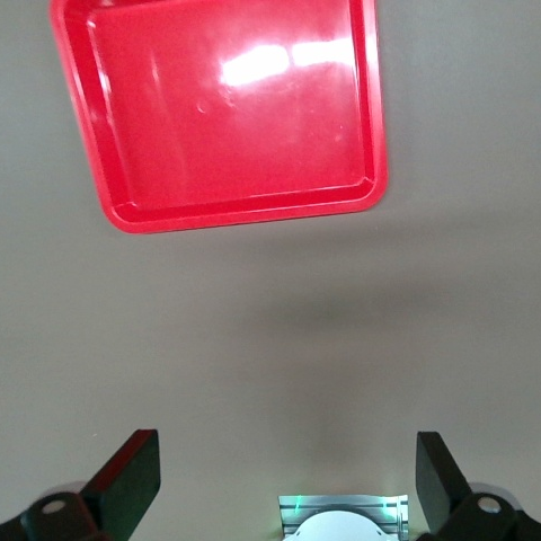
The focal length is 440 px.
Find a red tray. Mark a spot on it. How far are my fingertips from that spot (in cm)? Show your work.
Where the fingertips would meet: pixel (289, 440), depth ≈ 16.4 cm
Red tray: pixel (227, 112), depth ≈ 49.0 cm
Forward = object depth - fingertip depth = 49.0 - 16.4 = 32.6 cm
Right of the fingertips ≈ -9.1 cm
Down from the fingertips ≈ -24.6 cm
Straight-line distance = √(forward² + right² + down²) = √(32.6² + (-9.1)² + (-24.6)²) = 41.8 cm
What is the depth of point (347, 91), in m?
0.474
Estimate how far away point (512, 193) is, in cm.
49.7
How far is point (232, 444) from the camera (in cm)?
63.8
